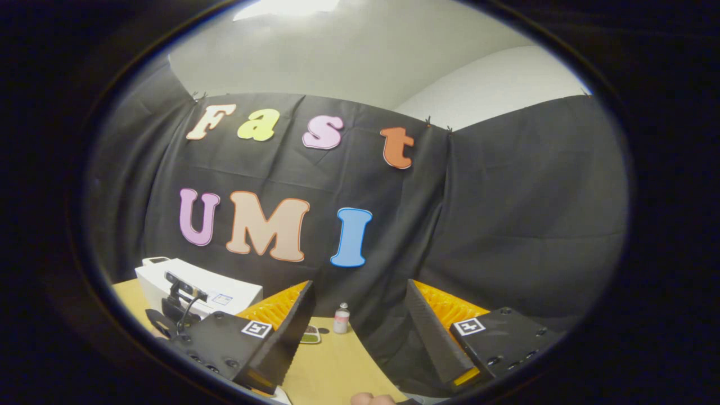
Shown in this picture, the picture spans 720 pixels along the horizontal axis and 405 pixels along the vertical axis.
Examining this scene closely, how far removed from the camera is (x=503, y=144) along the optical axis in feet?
2.035

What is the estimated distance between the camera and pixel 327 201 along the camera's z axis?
2.730ft

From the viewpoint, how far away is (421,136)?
1.008 m

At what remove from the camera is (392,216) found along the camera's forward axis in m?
0.922

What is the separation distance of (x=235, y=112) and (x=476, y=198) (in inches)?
55.55

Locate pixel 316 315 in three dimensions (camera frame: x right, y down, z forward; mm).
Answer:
(-229, 639, 749)

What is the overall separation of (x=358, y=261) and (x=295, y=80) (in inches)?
96.26

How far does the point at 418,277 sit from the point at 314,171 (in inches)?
33.08

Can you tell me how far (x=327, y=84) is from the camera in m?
1.799

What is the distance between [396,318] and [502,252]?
724mm

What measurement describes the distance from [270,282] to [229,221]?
377 mm

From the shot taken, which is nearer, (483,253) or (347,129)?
(483,253)

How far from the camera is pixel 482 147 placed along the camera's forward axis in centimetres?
75.0

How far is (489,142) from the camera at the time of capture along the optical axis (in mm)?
709

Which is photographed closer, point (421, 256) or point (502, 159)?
point (502, 159)

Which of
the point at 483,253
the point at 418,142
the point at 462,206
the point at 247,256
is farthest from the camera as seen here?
the point at 418,142

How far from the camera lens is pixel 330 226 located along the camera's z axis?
82.8cm

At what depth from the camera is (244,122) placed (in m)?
0.727

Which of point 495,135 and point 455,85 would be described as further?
point 455,85

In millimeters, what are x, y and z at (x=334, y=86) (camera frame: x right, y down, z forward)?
(-344, -1764, 1841)

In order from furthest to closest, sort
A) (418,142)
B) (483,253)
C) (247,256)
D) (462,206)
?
(418,142) > (462,206) > (247,256) > (483,253)

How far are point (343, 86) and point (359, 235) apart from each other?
7.100 ft

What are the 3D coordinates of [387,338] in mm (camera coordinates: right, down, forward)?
(167, 931, 813)
